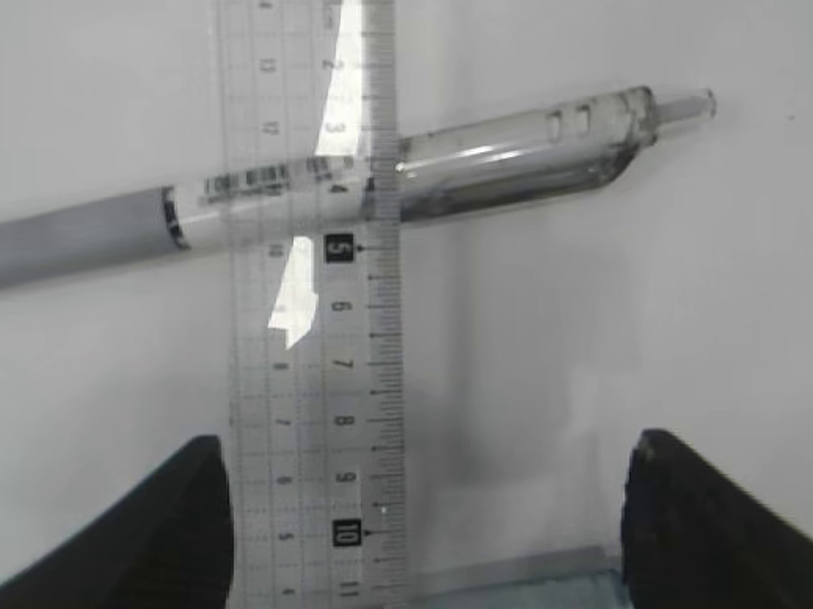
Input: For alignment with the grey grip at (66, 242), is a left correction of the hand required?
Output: yes
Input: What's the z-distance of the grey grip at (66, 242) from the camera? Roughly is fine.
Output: 0.13 meters
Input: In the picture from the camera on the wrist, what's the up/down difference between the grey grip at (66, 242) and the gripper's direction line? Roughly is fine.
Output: 0.03 meters up
